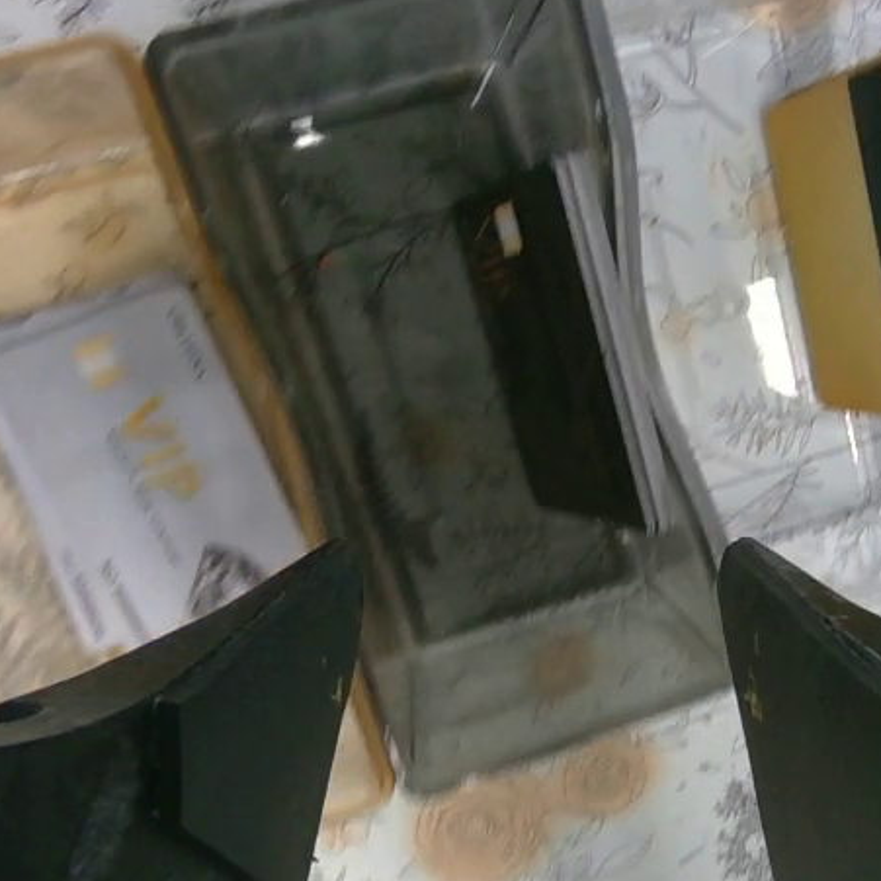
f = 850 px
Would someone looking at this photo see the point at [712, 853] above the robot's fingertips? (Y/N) N
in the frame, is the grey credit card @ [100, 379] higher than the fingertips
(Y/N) Y
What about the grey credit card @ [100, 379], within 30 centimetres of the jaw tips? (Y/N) Y
